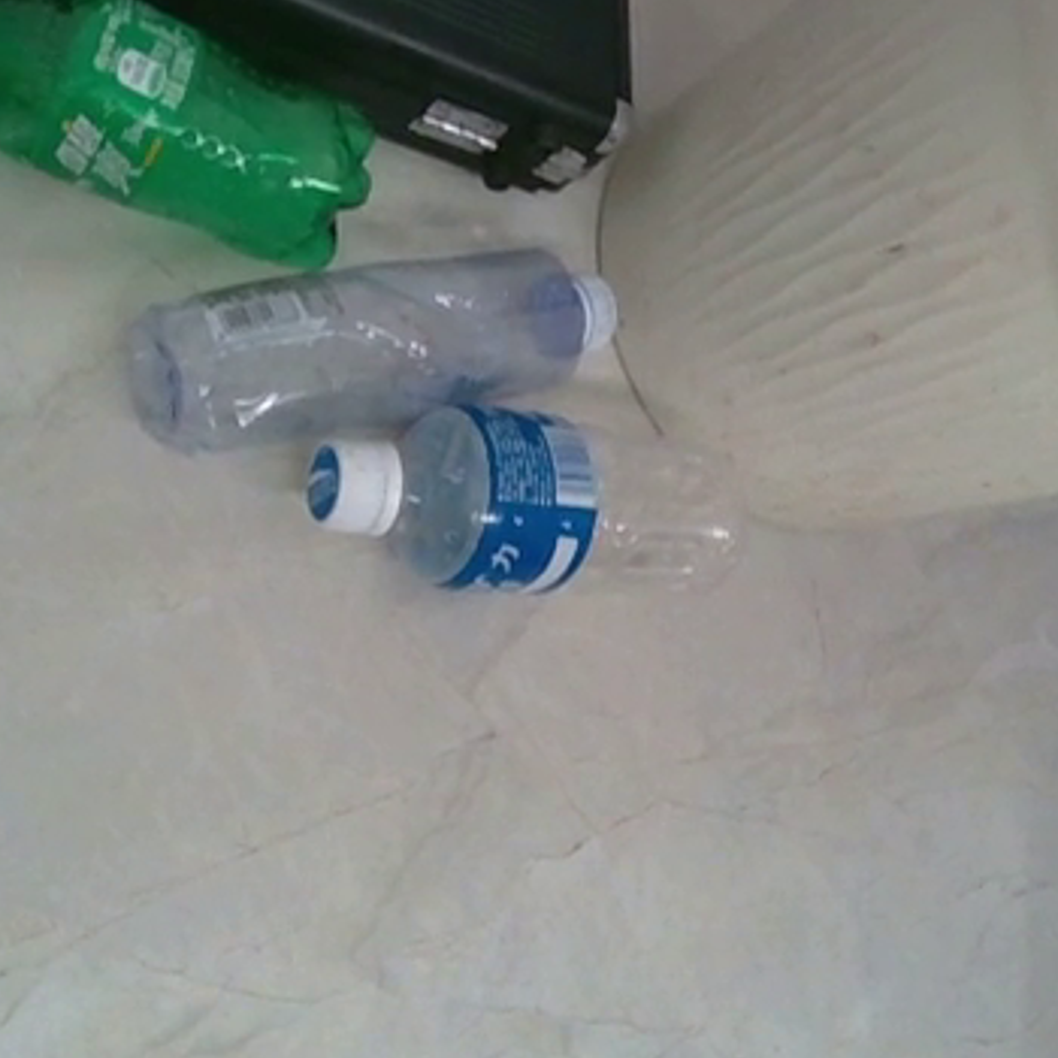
The green bottle seen at <83, 80>, compared to the blue-labelled bottle seen at <485, 497>, appears on the left side in the image.
In this shot, the vertical image direction of the green bottle seen at <83, 80> with respect to the blue-labelled bottle seen at <485, 497> is up.
